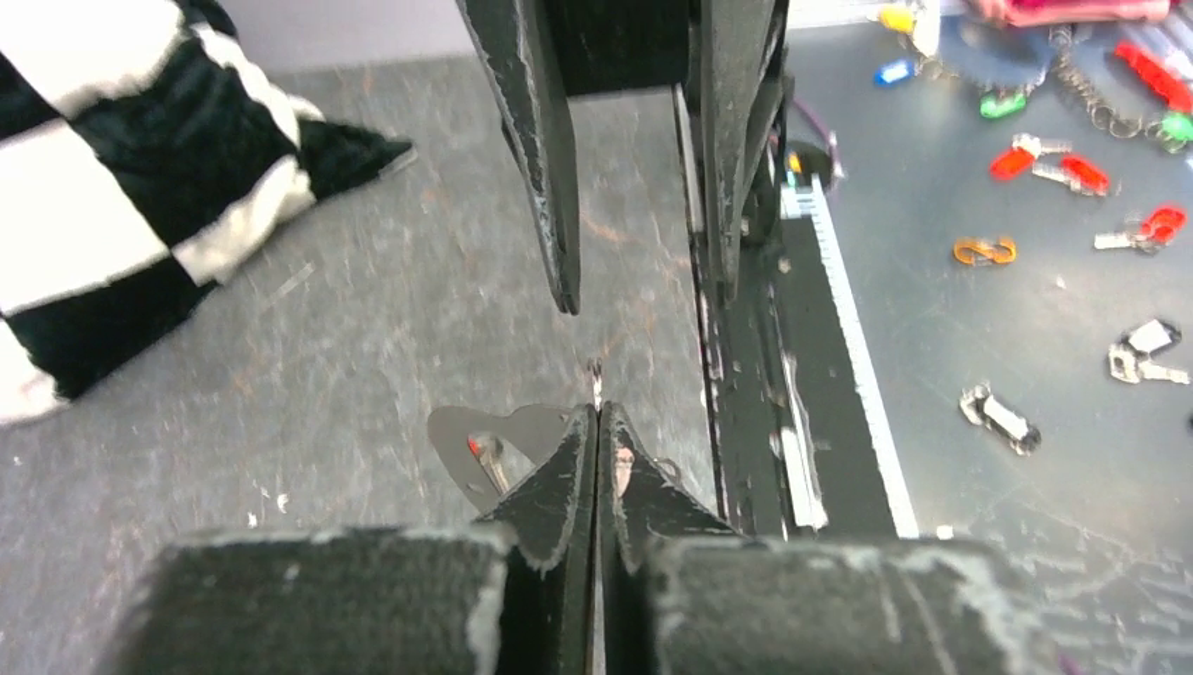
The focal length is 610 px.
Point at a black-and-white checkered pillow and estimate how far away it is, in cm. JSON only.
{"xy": [168, 155], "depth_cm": 49.8}
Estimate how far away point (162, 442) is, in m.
0.502
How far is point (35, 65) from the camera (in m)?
0.462
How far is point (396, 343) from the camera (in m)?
0.537
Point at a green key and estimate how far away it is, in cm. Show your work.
Pixel: (1000, 106)
Edges: (979, 107), (1025, 103)
Size in the image = √((1025 - 979)² + (107 - 103)²) = 46 px
True size ≈ 4.8 cm
Distance from the camera = focal length × true size / size in the image = 610 × 4.8 / 46 = 63.7 cm
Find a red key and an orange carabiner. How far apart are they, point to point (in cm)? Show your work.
Red key: at (1095, 182), depth ≈ 55.3 cm
Orange carabiner: at (975, 252), depth ≈ 52.8 cm
Difference in the image plane ≈ 14.4 cm
Depth difference = 55.3 - 52.8 = 2.5 cm
Distance = √(difference in the image plane² + depth difference²) = √(14.4² + 2.5²) = 14.6 cm
